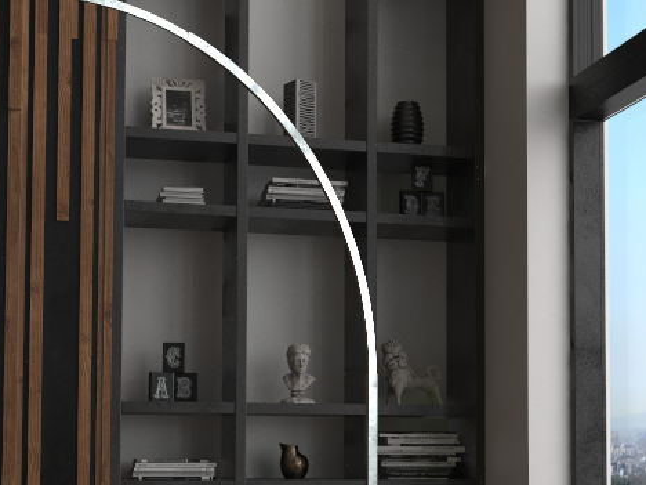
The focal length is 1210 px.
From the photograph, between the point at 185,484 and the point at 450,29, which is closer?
the point at 185,484

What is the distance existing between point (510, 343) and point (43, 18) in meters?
2.05

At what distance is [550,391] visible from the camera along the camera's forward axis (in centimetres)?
434

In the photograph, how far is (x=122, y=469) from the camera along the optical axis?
4.67 m

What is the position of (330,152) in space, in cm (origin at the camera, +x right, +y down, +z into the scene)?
(3, -34, 479)

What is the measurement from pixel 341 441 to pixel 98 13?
191 centimetres

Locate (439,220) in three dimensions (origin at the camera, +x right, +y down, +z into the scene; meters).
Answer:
(0.46, -0.08, 4.80)

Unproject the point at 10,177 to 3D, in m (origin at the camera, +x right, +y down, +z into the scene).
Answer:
(-1.09, -0.22, 4.26)

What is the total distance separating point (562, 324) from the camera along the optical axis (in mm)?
4393

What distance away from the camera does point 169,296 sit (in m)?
4.83

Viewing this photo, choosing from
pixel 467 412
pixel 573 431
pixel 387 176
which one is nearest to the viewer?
pixel 573 431

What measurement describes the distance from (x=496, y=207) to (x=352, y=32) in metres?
0.97

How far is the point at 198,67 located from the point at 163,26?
170 cm

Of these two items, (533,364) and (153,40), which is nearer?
(533,364)

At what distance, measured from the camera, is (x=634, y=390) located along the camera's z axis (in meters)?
4.12

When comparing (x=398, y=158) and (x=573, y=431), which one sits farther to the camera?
(x=398, y=158)

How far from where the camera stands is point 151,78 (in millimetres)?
4965

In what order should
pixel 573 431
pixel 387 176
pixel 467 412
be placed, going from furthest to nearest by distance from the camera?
1. pixel 387 176
2. pixel 467 412
3. pixel 573 431

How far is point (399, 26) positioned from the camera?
5.26 meters

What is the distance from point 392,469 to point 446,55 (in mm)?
1794

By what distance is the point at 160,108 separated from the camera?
4.95m

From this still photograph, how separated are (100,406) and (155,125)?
46.3 inches

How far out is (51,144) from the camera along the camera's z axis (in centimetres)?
434
